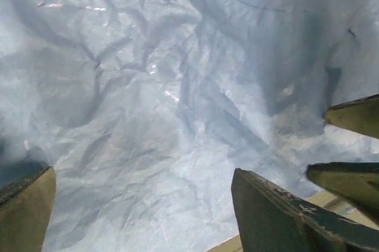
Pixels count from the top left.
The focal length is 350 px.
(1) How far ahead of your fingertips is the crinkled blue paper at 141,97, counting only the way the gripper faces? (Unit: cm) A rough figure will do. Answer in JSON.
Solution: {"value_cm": 3}
